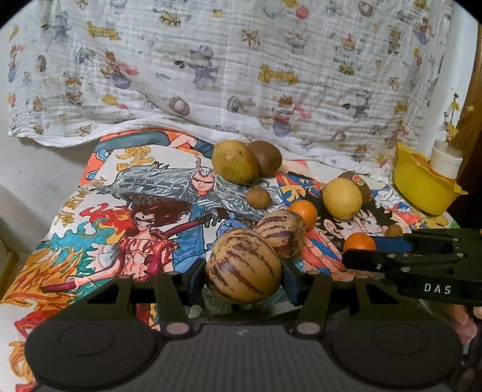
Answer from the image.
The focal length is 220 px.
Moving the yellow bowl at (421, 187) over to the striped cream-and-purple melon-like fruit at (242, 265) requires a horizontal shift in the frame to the left.
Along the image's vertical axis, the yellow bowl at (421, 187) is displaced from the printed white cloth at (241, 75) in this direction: down.
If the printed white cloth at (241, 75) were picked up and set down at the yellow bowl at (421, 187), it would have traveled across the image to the right.
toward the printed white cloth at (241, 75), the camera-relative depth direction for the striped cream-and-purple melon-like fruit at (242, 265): farther
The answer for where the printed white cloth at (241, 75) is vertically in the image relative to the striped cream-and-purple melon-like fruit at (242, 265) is up.
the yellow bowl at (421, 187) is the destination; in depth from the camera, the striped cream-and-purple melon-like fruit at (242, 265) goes farther
